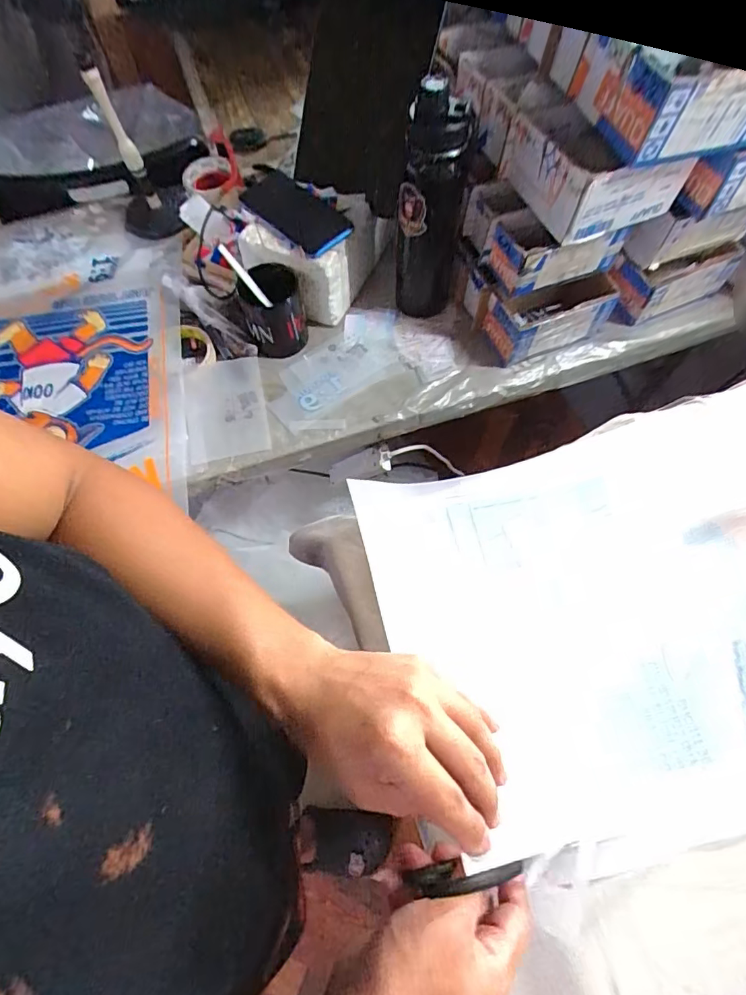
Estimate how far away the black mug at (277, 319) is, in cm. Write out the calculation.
Endpoints: (262, 263), (282, 359)
Real size ≈ 13.3 cm
Size in pixels = √((282 − 262)² + (359 − 263)²) = 98 px
Focal length ≈ 490 px
Depth = focal length × real size / size in pixels = 490 × 13.3 / 98 = 66.5 cm
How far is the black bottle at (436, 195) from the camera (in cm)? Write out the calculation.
Endpoints: (444, 75), (415, 318)
Real size ≈ 30.8 cm
Size in pixels = √((444 − 415)² + (318 − 75)²) = 245 px
Depth = focal length × real size / size in pixels = 490 × 30.8 / 245 = 61.6 cm
